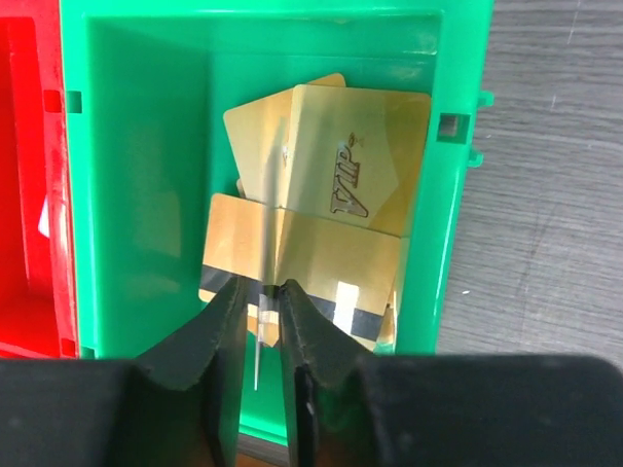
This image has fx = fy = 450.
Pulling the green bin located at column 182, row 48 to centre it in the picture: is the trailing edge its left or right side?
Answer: Left.
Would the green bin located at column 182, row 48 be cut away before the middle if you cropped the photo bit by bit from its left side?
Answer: Yes.
